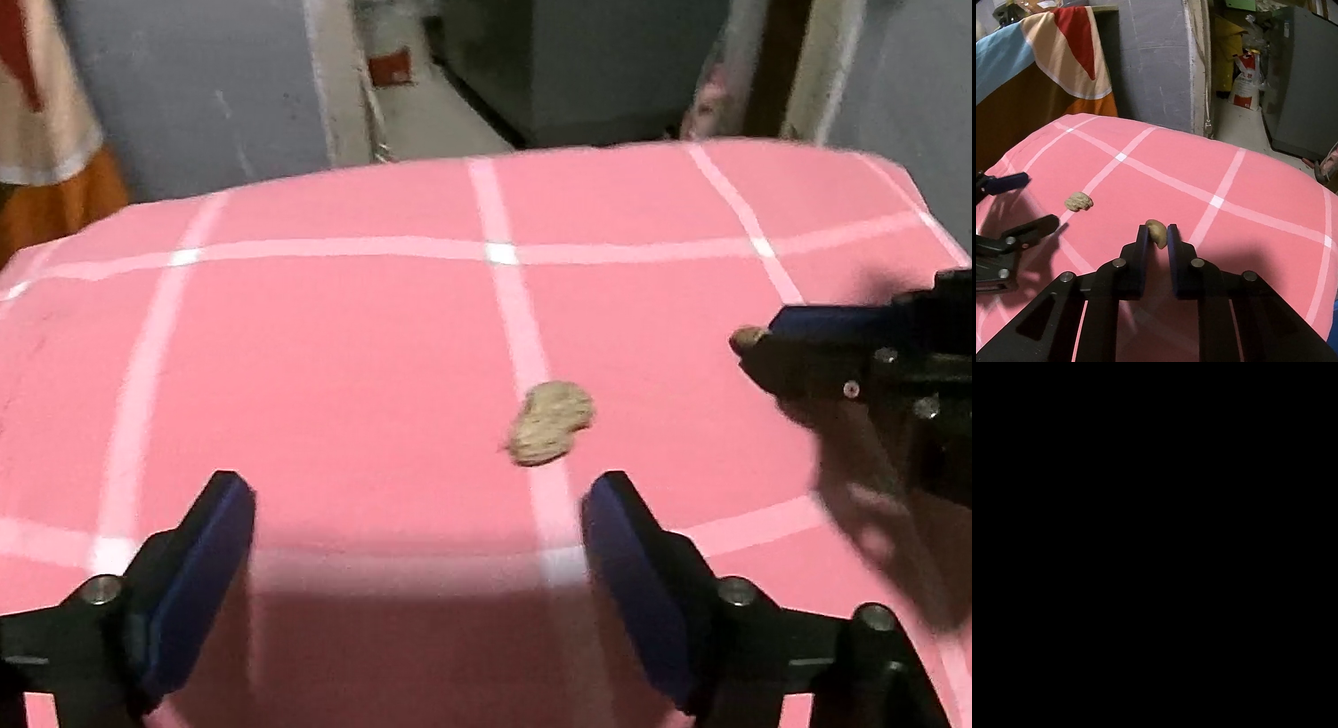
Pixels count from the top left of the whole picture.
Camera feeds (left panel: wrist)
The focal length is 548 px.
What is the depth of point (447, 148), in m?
1.16
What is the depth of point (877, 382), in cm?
9.9
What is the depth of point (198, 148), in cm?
51.9
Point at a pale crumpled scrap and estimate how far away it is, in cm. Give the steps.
Position in the image: (548, 424)
Edges: (517, 411), (576, 437)
Apparent span = √((576 - 517)² + (437 - 411)²) = 64 px
Physical span ≈ 1.6 cm
Depth = focal length × physical span / apparent span = 548 × 1.6 / 64 = 13.7 cm
